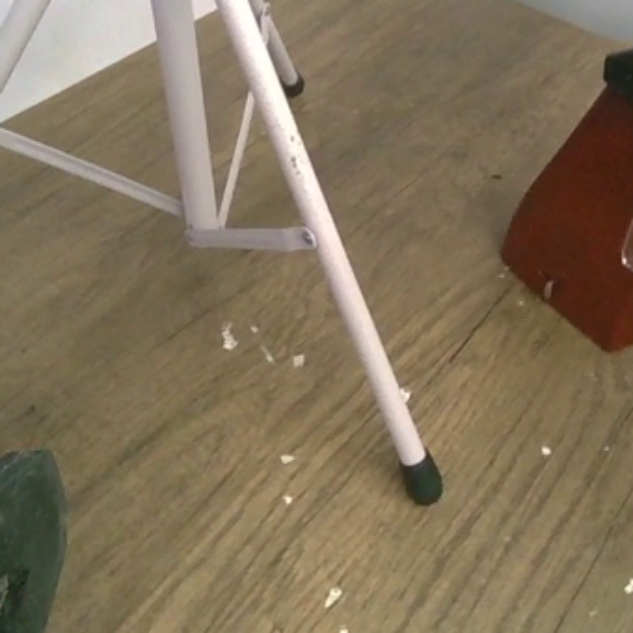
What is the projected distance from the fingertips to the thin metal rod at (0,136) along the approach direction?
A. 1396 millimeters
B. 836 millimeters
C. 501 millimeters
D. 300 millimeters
D. 300 millimeters
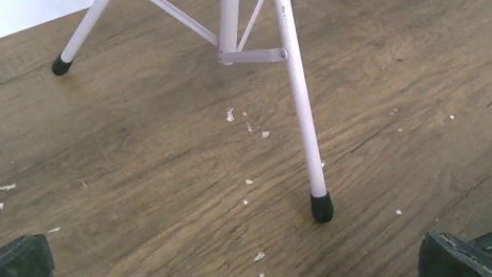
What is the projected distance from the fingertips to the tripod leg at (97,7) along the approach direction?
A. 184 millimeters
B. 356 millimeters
B. 356 millimeters
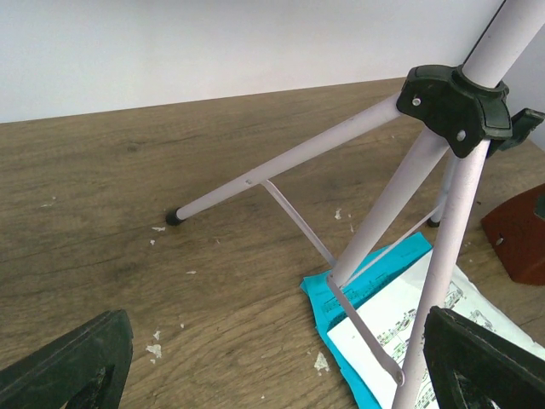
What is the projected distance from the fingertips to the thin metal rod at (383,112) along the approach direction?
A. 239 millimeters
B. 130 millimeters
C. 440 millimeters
B. 130 millimeters
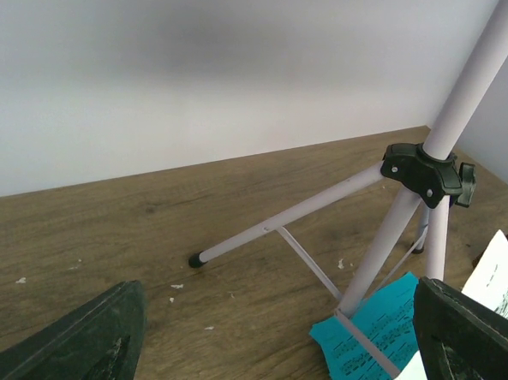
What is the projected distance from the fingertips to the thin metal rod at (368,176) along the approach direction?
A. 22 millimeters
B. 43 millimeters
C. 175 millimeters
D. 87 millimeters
C. 175 millimeters
